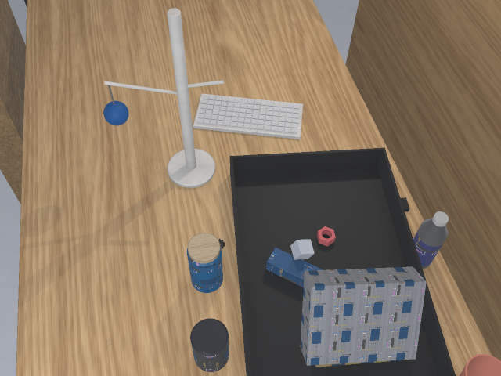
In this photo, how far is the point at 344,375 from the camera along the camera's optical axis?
1.080 metres

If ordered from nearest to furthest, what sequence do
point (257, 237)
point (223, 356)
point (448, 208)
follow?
point (223, 356) → point (257, 237) → point (448, 208)

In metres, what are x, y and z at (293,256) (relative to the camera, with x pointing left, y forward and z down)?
(-0.099, 1.193, 0.156)

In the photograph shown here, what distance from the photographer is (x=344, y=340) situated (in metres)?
0.987

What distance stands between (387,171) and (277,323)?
47.8 cm

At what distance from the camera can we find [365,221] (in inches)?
51.36

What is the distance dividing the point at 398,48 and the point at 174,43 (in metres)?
1.125

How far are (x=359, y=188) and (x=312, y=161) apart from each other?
5.52 inches

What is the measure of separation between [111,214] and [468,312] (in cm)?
86.9

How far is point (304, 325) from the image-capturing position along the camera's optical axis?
3.317 ft

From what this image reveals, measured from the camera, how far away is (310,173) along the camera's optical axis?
139.0cm

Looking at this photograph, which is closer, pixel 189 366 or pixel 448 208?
pixel 189 366

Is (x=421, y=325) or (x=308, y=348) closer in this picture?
(x=308, y=348)

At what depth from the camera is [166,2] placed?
1829mm

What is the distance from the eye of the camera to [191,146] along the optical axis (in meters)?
1.305

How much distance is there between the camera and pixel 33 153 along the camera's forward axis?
1416mm

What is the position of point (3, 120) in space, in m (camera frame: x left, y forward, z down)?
(0.767, 1.631, -0.210)
